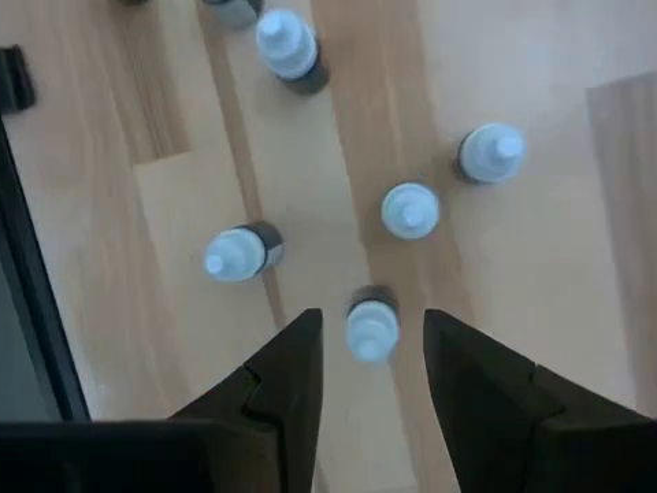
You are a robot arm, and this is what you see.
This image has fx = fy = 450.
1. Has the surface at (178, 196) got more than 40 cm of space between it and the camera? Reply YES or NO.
NO
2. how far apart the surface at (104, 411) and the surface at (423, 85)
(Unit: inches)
7.8 in
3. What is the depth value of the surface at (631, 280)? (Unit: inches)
6.4 in
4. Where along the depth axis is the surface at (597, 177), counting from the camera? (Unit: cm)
16.0 cm
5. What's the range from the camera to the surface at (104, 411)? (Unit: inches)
8.0 in
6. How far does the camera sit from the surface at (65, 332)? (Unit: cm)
20.2 cm
